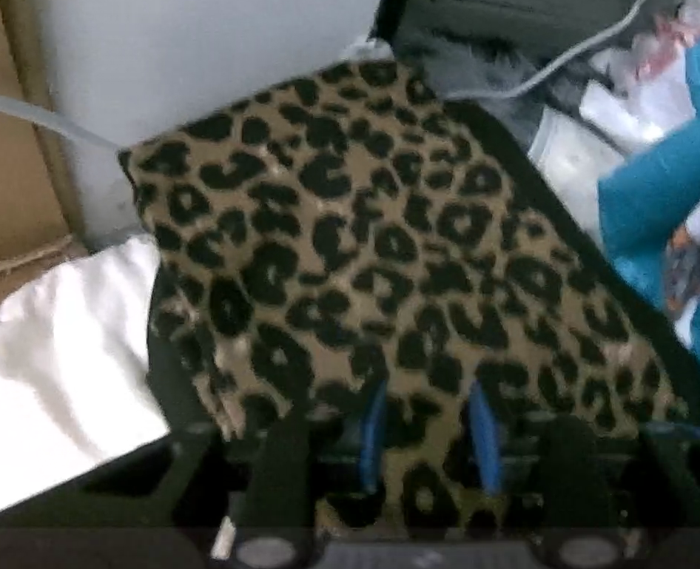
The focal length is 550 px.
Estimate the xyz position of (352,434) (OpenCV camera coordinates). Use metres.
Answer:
(0.000, 0.029, 0.102)

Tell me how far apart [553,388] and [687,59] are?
0.217m

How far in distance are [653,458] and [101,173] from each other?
296 millimetres

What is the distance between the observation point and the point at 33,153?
0.797 ft

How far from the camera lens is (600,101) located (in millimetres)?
452

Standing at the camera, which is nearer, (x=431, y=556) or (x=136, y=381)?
(x=431, y=556)

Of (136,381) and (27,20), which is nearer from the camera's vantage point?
(27,20)

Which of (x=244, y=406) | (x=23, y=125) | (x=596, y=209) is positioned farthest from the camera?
(x=596, y=209)

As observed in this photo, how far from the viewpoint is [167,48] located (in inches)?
9.92

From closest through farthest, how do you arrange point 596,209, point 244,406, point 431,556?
point 431,556
point 244,406
point 596,209

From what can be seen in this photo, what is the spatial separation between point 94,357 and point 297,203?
4.92 inches

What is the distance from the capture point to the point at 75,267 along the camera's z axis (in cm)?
27.5

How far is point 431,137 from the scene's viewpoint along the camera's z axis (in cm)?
28.2

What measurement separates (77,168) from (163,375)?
0.124 m

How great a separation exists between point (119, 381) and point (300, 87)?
17.9 cm

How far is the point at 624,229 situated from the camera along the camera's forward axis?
0.300 meters

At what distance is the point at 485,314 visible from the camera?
0.227 m

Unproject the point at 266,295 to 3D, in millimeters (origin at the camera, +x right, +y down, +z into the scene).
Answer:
(-32, 4, 210)

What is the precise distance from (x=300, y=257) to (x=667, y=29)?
44.7 cm

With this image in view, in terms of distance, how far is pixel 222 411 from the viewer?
19.4cm

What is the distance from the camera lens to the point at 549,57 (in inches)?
19.94

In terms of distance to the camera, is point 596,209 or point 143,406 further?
point 596,209

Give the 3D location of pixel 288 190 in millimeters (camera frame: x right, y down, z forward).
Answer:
(-28, -42, 244)
